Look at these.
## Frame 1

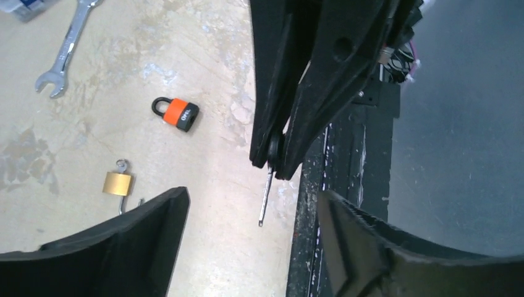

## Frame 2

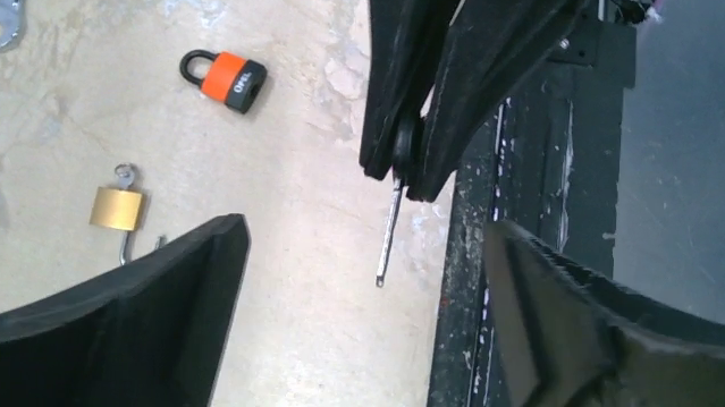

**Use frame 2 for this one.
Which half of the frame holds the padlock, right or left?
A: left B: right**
A

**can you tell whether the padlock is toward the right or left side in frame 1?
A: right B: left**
B

